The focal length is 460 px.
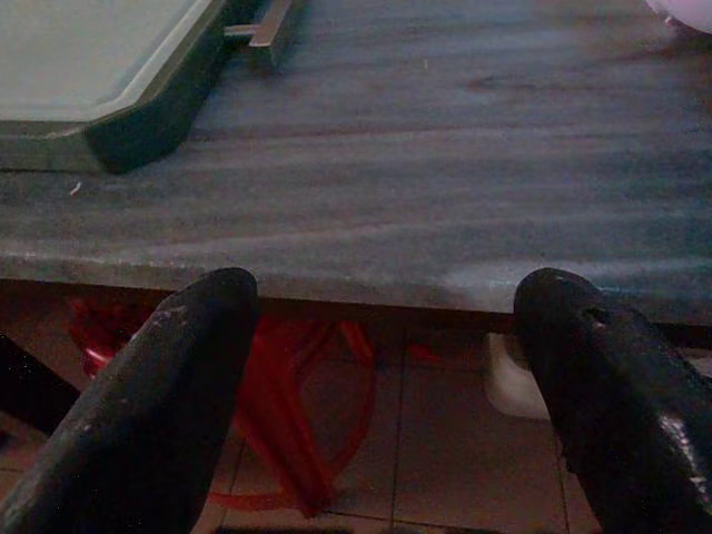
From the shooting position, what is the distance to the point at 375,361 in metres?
0.923

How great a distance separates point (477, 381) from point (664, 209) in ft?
2.581

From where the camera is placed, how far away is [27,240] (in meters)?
0.153

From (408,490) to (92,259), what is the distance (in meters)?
0.760

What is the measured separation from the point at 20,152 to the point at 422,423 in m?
0.795

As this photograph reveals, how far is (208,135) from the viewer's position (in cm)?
18.5

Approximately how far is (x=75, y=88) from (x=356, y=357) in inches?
31.01

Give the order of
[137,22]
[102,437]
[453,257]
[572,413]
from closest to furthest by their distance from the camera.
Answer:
[102,437] → [572,413] → [453,257] → [137,22]

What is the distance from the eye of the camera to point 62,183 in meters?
0.169

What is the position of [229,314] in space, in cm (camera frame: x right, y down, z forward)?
(-2.4, 0.9, 8.3)

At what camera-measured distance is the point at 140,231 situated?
154mm

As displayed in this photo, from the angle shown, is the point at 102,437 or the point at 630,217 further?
the point at 630,217

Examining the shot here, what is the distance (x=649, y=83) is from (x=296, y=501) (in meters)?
0.681

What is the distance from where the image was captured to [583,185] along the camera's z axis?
15.6cm

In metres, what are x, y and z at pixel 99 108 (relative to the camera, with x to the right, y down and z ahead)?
(-0.092, -0.056, 0.160)

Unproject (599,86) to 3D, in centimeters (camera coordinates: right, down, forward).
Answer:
(10.2, -7.7, 19.1)

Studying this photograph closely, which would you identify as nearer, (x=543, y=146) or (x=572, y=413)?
(x=572, y=413)

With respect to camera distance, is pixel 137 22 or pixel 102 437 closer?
pixel 102 437

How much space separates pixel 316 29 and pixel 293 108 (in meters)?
0.072

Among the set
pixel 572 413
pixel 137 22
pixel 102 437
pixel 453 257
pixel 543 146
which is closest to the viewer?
pixel 102 437

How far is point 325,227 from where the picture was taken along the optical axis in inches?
5.93

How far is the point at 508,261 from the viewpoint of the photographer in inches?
5.38

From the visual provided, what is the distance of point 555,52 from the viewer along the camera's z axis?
209mm
